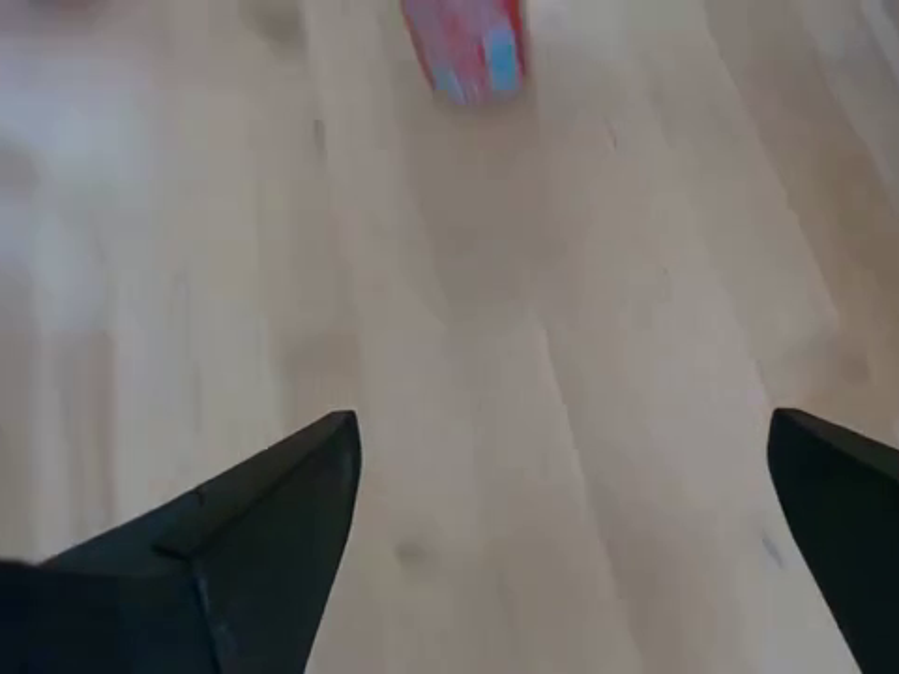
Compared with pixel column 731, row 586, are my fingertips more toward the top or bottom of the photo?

top

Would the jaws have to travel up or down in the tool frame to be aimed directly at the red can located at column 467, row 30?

up

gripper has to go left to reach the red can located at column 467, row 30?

yes

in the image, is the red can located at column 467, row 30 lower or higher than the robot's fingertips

higher

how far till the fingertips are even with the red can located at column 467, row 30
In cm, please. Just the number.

24.9

